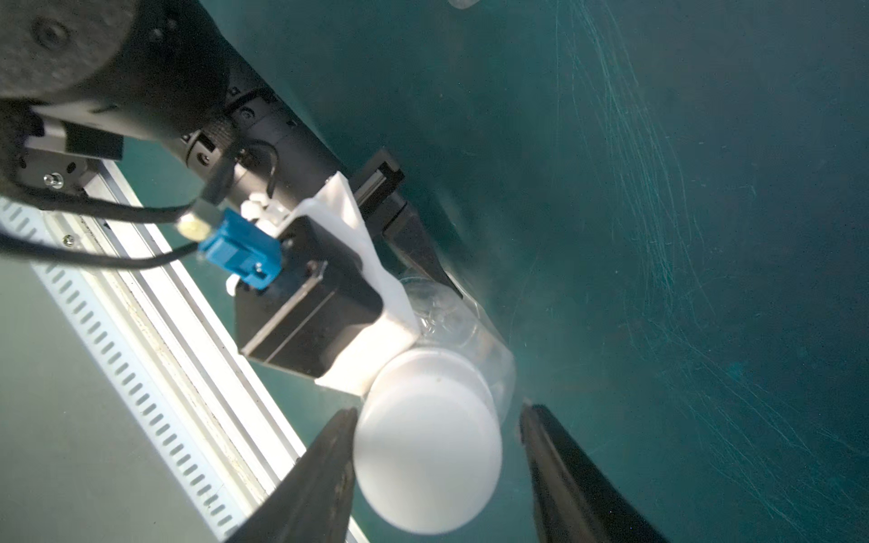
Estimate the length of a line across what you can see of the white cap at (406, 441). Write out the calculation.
Real size ≈ 3.9 cm
Endpoints: (355, 441), (501, 441)
Size in pixels = 501 − 355 = 146 px
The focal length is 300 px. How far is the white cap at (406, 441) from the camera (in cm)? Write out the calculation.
Distance from the camera = focal length × real size / size in pixels = 300 × 3.9 / 146 = 8.0 cm
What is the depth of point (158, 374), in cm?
28.4
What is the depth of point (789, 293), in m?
0.224
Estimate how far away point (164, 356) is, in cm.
28.1
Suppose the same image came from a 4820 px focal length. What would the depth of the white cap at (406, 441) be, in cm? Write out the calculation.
Distance from the camera = focal length × real size / size in pixels = 4820 × 3.9 / 146 = 128.8 cm
